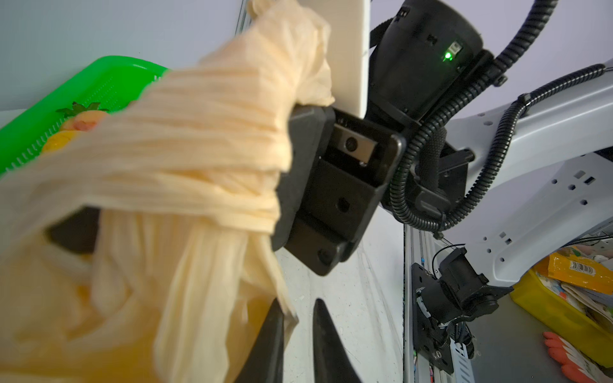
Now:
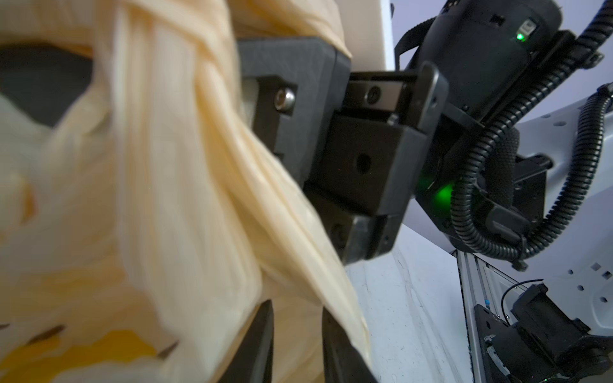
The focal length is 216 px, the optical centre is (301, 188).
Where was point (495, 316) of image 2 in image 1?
[427, 271]
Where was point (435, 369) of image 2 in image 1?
[375, 319]
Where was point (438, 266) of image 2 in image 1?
[387, 232]
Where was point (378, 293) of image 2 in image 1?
hidden
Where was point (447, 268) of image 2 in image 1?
[394, 232]
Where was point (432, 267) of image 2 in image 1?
[382, 232]
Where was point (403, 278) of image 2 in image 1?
hidden
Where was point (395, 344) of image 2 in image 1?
[344, 302]
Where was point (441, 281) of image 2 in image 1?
[388, 245]
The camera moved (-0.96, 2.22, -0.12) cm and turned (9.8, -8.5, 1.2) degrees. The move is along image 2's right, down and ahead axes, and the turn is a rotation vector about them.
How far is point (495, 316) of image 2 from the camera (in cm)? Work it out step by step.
In image 1: (427, 271)
Lens distortion: small, but non-square pixels can throw off triangulation
Depth ≈ 42.5 cm
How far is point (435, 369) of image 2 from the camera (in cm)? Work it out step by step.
In image 1: (375, 319)
Lens distortion: small, but non-square pixels can throw off triangulation
Depth ≈ 30.8 cm
